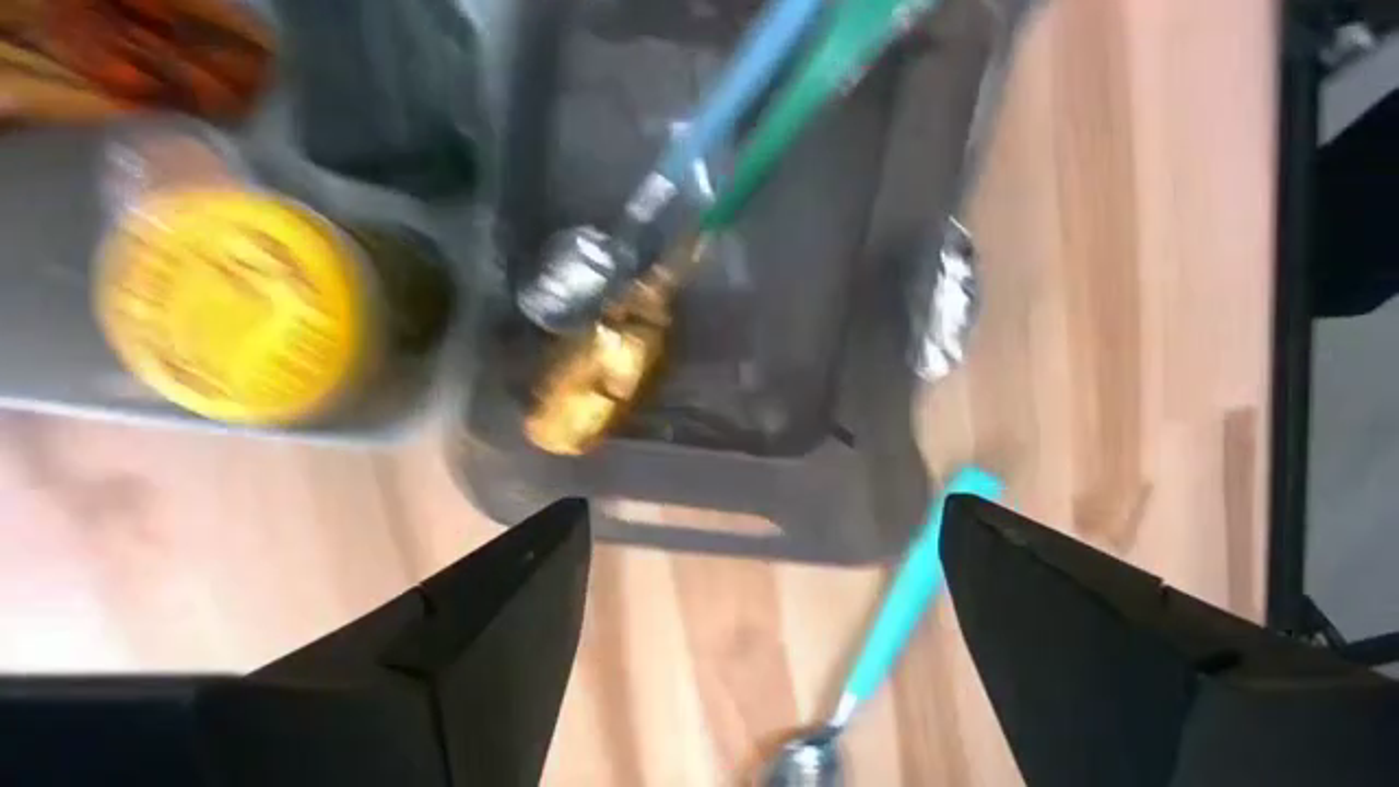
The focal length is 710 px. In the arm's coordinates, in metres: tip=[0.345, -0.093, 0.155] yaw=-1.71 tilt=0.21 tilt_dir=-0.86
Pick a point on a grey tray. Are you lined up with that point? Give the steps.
Grey tray: at (744, 440)
Spot straight below the gripper: (674, 370)
Error right in the image ≈ 0.026 m
Error up in the image ≈ -0.028 m
Image right, in the arm's axes = (cos(yaw), sin(yaw)) = (cos(-1.71), sin(-1.71)) = (-0.139, -0.990)
Image up, in the arm's axes = (-sin(yaw), cos(yaw)) = (0.990, -0.139)
Move = error right × image right + error up × image up = 0.026 × (-0.139, -0.990) + (-0.028) × (0.990, -0.139) = (-0.031, -0.022) m
New position = tip + move = (0.345, -0.093) + (-0.031, -0.022) = (0.314, -0.115) m
Distance to move = √((-0.031)² + (-0.022)²) = 0.038 m
Lined up (within 0.02 m)? 0.038 ≥ 0.02, so no
